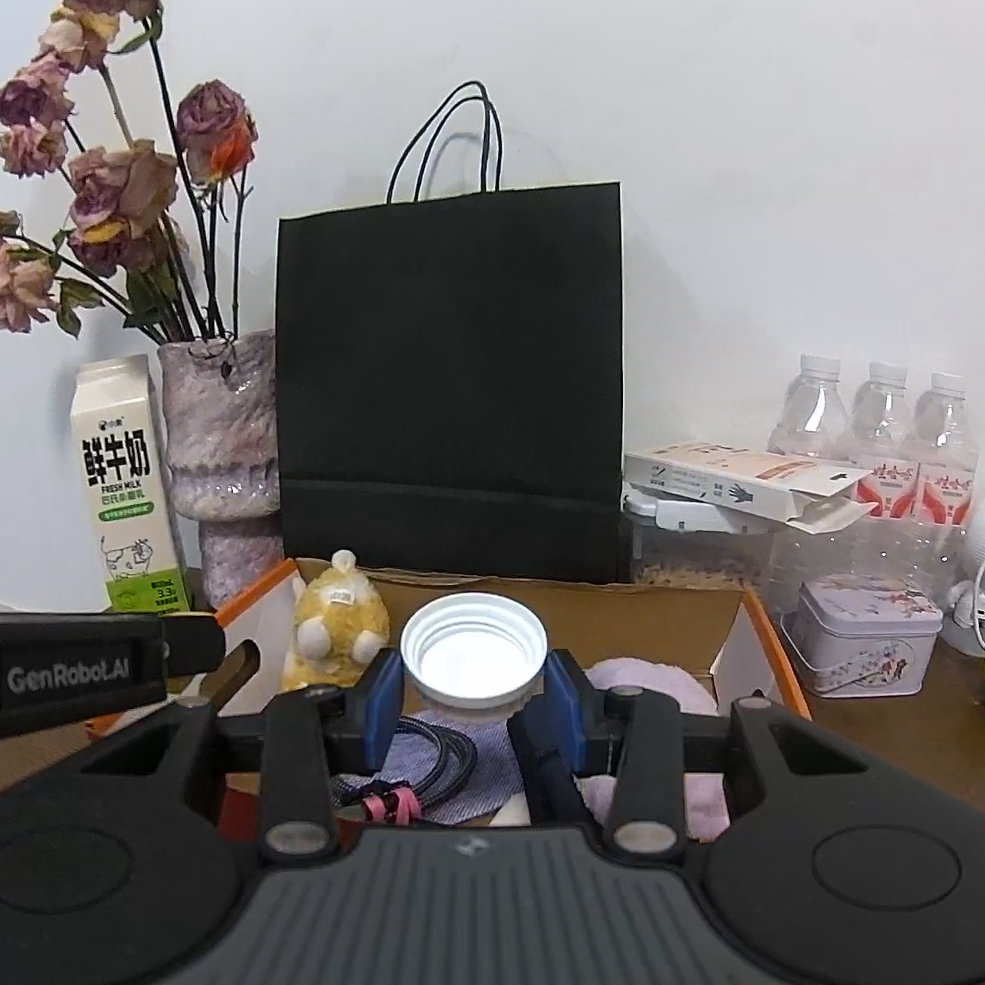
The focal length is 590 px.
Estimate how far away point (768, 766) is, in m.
0.07
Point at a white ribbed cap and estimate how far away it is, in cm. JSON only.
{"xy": [811, 365], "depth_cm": 38.3}
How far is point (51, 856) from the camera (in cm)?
4.3
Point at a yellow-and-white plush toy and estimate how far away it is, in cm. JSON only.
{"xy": [342, 617], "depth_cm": 30.7}
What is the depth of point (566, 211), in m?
0.32
